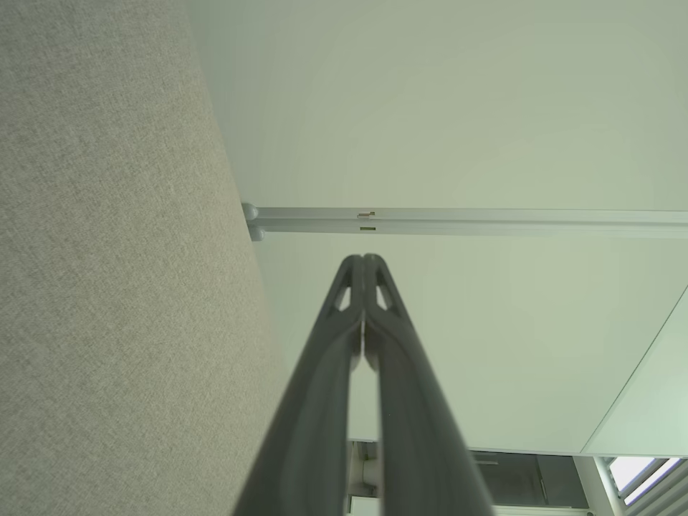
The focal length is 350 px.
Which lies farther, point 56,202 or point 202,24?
point 202,24

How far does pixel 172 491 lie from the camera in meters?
0.277

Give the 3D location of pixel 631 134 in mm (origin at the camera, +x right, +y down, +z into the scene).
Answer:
(492, -212, 571)

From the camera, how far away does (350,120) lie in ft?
1.972

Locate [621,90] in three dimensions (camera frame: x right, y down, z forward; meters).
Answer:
(0.444, -0.268, 0.530)

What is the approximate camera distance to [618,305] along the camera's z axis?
804 mm

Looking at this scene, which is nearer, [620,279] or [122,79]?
[122,79]

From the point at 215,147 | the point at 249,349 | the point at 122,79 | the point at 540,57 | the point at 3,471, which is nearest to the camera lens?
the point at 3,471

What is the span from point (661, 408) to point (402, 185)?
43.15 inches

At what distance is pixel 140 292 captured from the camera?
239mm

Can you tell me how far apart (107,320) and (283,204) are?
0.537m

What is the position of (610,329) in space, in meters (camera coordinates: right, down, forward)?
(0.662, 0.178, 0.850)

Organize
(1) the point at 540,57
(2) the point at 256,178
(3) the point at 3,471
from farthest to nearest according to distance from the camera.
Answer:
(2) the point at 256,178, (1) the point at 540,57, (3) the point at 3,471

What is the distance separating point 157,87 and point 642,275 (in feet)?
3.121

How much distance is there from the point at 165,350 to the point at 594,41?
68.0 centimetres

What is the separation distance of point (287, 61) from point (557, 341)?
2.964 feet

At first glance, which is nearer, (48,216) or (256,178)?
(48,216)

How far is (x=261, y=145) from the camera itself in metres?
0.646

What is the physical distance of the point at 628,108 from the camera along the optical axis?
0.546m

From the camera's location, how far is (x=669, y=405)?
1.007 metres

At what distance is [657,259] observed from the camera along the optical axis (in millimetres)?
718

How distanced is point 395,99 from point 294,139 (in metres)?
0.190

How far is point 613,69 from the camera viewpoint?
20.15 inches
